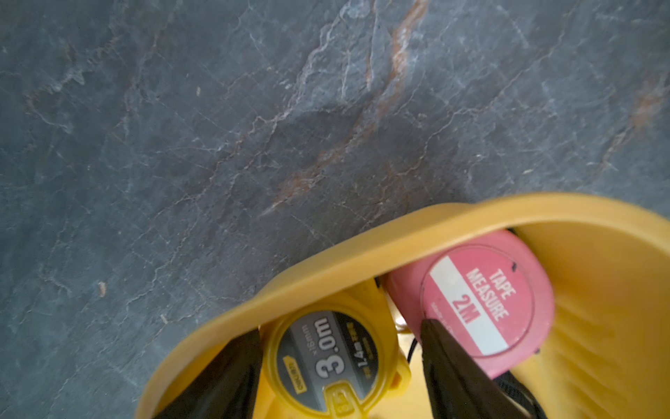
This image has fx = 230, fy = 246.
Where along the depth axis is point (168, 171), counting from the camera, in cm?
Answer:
12.2 centimeters
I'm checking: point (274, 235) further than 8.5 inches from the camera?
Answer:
No
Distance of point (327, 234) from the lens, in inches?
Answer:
4.8 inches
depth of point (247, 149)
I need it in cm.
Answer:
11.8 centimeters
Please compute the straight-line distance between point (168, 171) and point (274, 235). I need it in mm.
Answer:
64 millimeters
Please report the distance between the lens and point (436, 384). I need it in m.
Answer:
0.075 meters
